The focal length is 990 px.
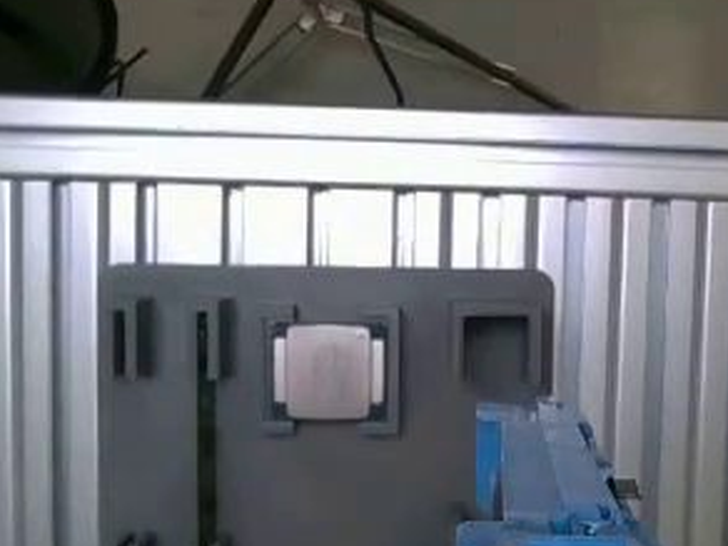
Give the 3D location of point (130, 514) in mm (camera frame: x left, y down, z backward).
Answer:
(106, 112, -462)

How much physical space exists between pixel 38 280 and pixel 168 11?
0.933 meters

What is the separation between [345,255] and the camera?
1.526 feet

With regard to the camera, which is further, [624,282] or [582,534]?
[624,282]

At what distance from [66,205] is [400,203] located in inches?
6.06

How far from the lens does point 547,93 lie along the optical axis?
1.269 m

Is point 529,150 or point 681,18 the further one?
point 681,18

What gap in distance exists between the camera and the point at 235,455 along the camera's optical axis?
1.503ft

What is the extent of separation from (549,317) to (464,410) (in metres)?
0.058

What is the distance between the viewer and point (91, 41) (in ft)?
4.251

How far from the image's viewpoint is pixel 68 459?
0.469m

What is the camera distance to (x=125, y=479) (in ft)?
1.516

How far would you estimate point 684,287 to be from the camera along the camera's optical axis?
457 mm

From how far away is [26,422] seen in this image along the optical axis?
0.471 metres

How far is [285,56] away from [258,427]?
34.31 inches

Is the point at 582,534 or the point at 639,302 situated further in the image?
the point at 639,302

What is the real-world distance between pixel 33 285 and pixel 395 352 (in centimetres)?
17.0

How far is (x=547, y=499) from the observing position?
154 millimetres

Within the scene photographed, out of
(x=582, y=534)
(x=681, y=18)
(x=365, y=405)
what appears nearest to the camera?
(x=582, y=534)

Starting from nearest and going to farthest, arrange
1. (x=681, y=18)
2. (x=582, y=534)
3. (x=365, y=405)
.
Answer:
(x=582, y=534), (x=365, y=405), (x=681, y=18)

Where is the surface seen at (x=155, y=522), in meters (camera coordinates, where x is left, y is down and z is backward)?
(0.095, 0.115, -0.460)

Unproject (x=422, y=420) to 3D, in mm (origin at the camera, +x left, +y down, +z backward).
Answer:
(-27, 68, -452)

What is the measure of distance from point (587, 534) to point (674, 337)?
34.3 centimetres
